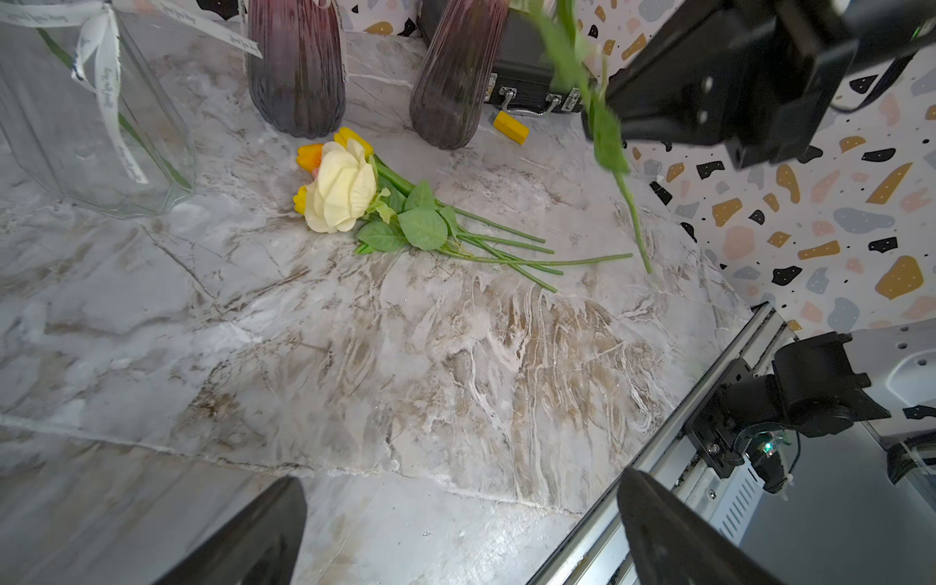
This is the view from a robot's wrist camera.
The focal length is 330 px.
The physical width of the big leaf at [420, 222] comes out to 4.4 cm.
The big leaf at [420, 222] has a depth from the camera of 33.6 cm.
